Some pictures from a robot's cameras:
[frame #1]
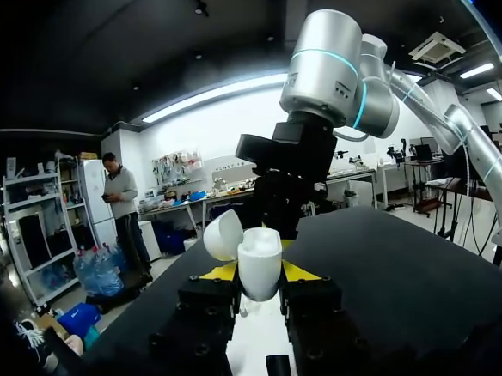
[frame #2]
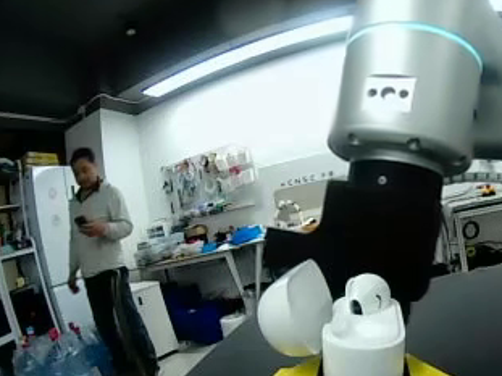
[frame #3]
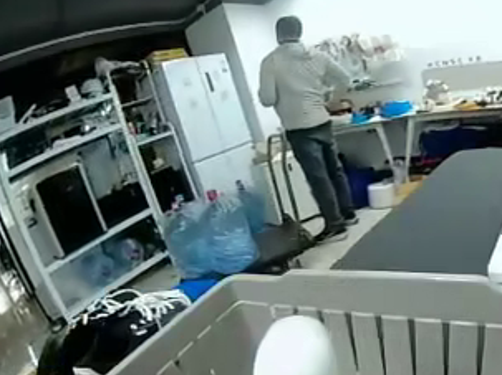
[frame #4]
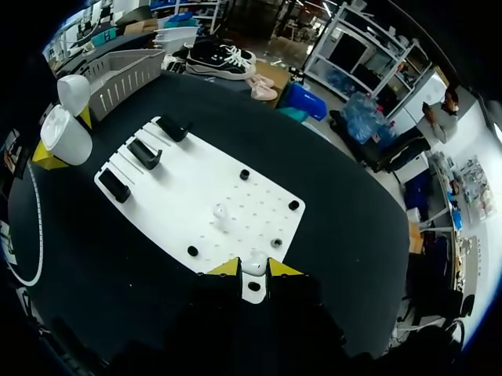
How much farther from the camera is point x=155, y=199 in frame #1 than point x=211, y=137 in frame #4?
2.84 m.

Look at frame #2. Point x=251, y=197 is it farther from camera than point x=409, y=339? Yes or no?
Yes.

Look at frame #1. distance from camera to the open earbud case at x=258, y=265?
About 0.09 m.

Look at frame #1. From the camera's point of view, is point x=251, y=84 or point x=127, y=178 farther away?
Point x=251, y=84.

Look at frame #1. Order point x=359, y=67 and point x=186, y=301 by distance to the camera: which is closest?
Point x=186, y=301.

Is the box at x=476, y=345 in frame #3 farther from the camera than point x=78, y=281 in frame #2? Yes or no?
No.

